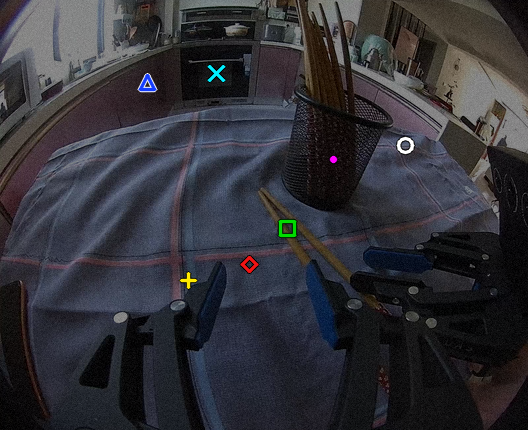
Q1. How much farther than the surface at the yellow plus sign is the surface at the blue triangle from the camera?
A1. ~898 mm

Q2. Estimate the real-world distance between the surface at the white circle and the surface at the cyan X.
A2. ~2140 mm

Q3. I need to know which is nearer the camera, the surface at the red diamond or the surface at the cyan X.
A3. the surface at the red diamond

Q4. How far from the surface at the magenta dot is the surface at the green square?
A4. ~68 mm

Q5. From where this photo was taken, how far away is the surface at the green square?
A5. ~167 mm

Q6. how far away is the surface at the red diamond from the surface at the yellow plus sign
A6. ~46 mm

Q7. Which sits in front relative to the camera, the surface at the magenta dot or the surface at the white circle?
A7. the surface at the magenta dot

